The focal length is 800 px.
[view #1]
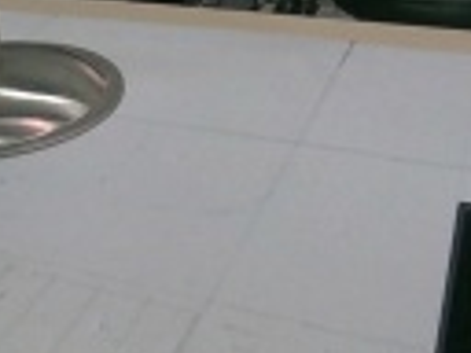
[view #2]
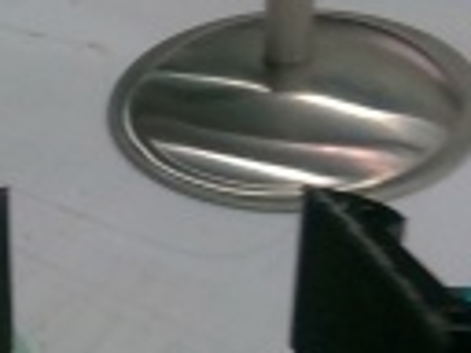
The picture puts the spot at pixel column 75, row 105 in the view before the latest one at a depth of 41.4 centimetres.
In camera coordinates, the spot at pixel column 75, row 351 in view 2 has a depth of 23.2 centimetres.
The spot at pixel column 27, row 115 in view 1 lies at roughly 40.3 centimetres from the camera.
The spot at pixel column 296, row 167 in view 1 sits 37.3 centimetres from the camera.
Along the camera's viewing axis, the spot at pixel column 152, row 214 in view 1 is 33.7 centimetres out.
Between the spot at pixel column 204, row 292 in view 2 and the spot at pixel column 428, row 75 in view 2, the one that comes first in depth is the spot at pixel column 204, row 292 in view 2.
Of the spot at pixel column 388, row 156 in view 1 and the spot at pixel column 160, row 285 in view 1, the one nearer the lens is the spot at pixel column 160, row 285 in view 1.
